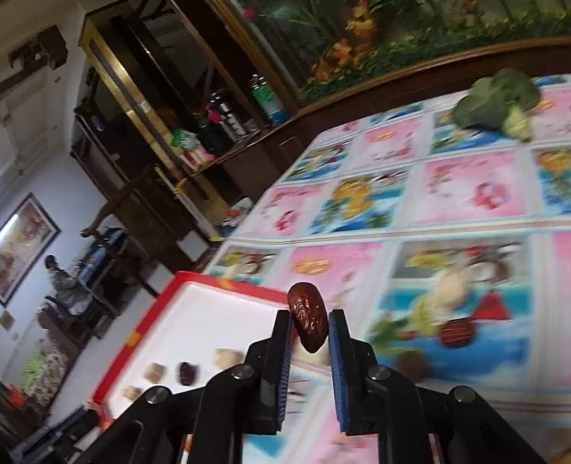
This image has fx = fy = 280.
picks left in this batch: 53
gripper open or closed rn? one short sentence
The gripper is closed on a small object.
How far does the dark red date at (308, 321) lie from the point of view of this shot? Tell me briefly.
Depth: 11 cm.
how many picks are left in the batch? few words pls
53 picks left
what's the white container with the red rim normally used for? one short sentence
It's normally used for holding or carrying small items.
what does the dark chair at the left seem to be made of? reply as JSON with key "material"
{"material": "wood"}
